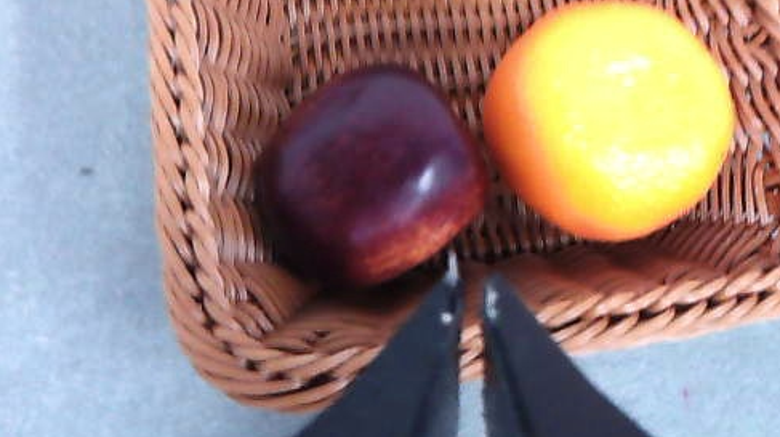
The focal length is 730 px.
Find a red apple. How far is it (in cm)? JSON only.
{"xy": [370, 176], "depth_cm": 19.3}
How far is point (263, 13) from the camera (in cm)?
25.4
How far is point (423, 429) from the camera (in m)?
0.080
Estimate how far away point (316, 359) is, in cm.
17.8
